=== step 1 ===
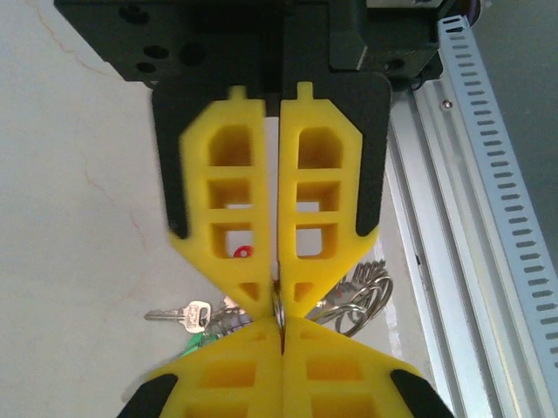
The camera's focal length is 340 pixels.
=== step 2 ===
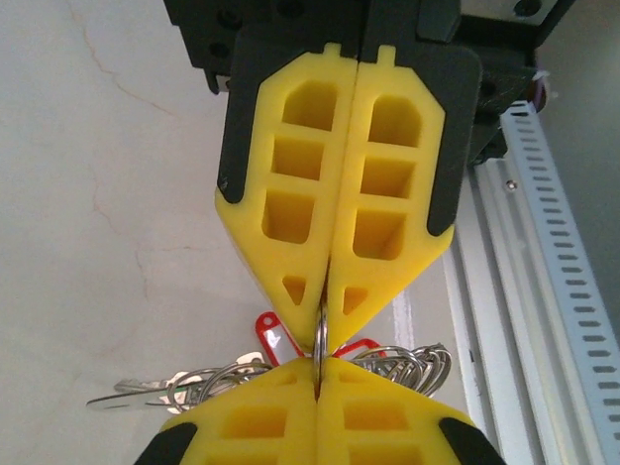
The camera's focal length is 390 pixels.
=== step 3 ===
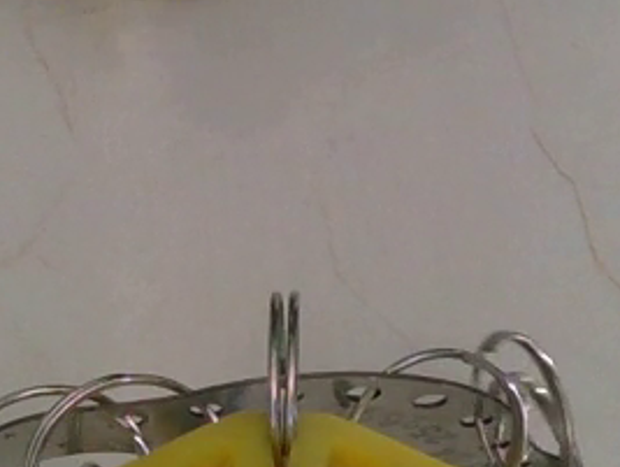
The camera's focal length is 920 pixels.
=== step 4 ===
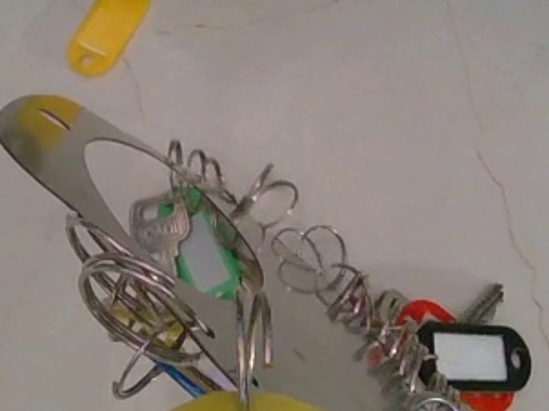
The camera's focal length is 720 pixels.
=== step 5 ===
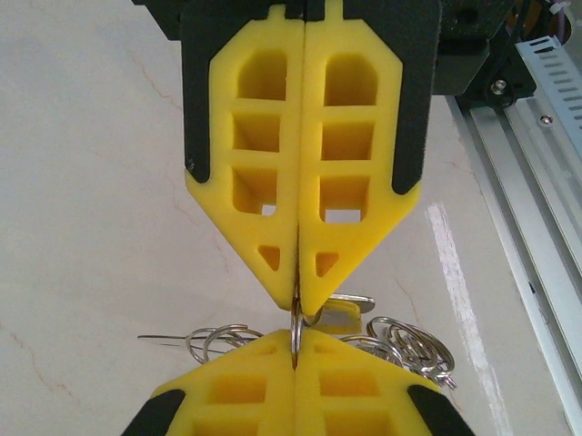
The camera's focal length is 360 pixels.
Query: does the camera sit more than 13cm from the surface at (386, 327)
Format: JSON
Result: {"answer": true}
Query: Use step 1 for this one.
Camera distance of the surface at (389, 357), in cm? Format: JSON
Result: {"answer_cm": 7}
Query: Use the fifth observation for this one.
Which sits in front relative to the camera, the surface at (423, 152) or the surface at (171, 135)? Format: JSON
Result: {"answer": "surface at (423, 152)"}
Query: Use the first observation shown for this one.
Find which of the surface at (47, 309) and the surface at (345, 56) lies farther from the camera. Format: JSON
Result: {"answer": "surface at (47, 309)"}
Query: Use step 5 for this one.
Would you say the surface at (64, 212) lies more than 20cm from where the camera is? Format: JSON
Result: {"answer": true}
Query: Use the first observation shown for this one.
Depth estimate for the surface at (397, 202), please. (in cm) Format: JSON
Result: {"answer_cm": 31}
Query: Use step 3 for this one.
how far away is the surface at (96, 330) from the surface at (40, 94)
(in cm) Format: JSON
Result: {"answer_cm": 7}
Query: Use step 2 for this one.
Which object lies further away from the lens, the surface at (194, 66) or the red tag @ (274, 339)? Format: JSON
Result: {"answer": "red tag @ (274, 339)"}
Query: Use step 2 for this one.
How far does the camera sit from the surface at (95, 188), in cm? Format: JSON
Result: {"answer_cm": 30}
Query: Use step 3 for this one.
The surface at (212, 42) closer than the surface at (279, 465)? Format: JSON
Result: {"answer": false}
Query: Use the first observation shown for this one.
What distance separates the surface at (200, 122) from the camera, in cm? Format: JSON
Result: {"answer_cm": 8}
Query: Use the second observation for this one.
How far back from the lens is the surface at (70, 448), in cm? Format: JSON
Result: {"answer_cm": 22}
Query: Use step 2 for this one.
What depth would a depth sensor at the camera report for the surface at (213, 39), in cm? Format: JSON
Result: {"answer_cm": 10}
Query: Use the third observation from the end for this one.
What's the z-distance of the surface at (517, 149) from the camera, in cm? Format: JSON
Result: {"answer_cm": 25}
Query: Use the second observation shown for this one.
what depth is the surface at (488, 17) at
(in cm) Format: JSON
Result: {"answer_cm": 10}
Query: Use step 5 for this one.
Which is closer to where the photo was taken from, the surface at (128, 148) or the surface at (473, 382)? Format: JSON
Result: {"answer": "surface at (473, 382)"}
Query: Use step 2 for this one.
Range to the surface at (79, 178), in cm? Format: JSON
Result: {"answer_cm": 30}
